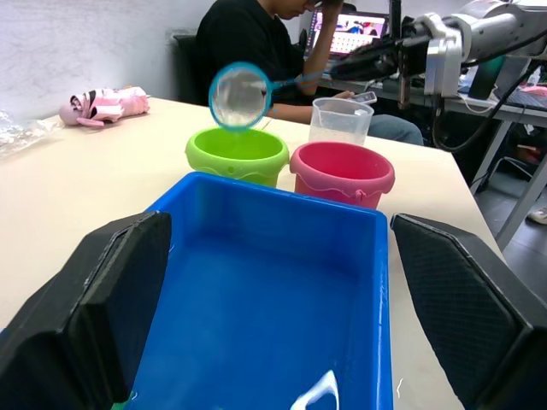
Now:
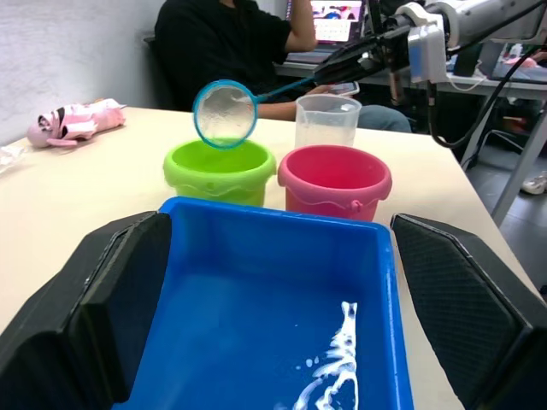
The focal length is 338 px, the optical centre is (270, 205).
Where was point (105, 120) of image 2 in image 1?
[131, 106]
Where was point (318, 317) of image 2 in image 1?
[315, 291]
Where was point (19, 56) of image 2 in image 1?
[59, 40]
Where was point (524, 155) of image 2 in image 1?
[532, 182]
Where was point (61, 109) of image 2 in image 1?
[93, 92]
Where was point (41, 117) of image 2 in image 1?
[74, 97]
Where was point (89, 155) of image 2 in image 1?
[114, 137]
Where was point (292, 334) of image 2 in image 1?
[290, 303]
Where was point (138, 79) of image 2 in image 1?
[164, 72]
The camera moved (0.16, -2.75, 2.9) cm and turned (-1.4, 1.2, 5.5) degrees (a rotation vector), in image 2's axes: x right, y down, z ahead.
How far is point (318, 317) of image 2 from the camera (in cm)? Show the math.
In image 1: (315, 291)
Lens distortion: small
Without the rotation = (315, 291) rotated by (1.4, -1.2, -5.5) degrees = (315, 278)
Disparity in y = 278 − 317 = -39 px
Pixels from centre = 278 − 205 = 73 px
Depth = (focal length × move down − pixels from centre × move ahead) / disparity = (338 × (-2.75) − 73 × 2.9) / (-39) = (-929.5 − 211.7) / (-39) = -1141.2 / (-39) = 29.3 cm
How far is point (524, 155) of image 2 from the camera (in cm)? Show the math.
In image 1: (532, 182)
Lens distortion: too large to triangulate
Depth by eye ≈ 117.6 cm
